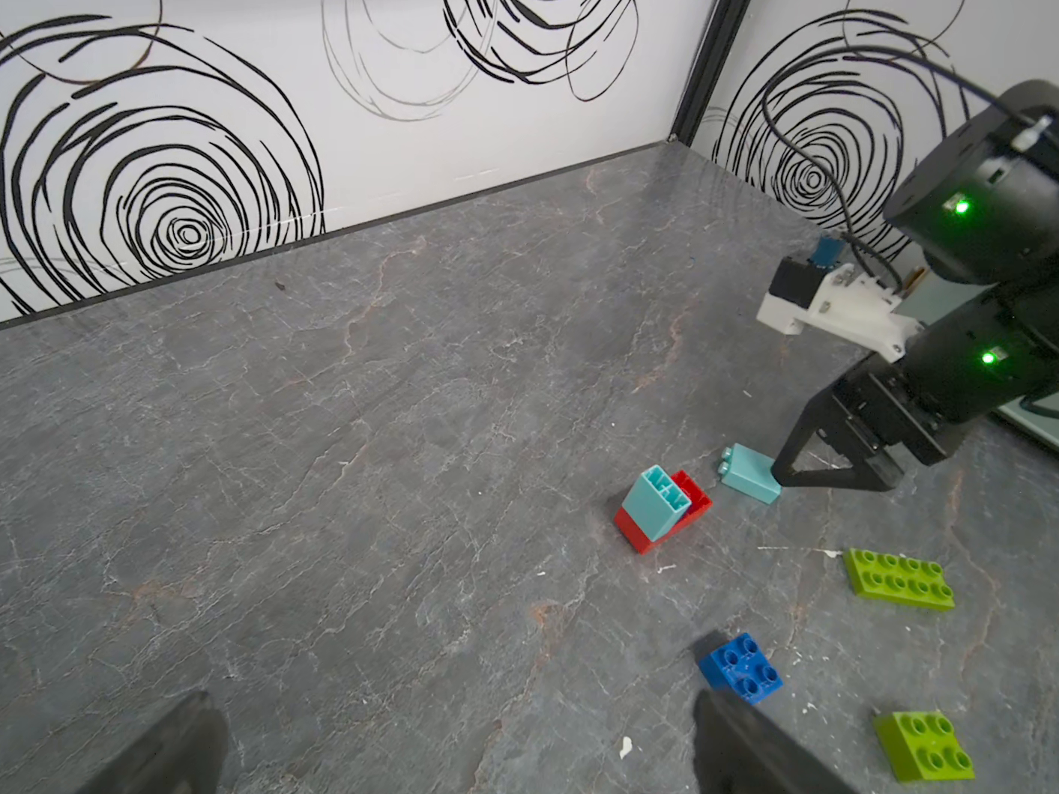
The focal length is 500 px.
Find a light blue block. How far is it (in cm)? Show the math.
Location: (654, 504)
Edges: (634, 521), (674, 484)
Span in the image = sqrt((674 - 634)**2 + (521 - 484)**2) = 54 px
Real span ~ 3.7 cm
Depth = focal length * real span / span in the image = 500 * 3.7 / 54 = 34.3 cm
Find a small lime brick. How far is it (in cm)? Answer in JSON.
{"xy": [919, 741], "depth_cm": 28.8}
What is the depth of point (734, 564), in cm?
36.7
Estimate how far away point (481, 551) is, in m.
0.35
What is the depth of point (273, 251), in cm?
54.9
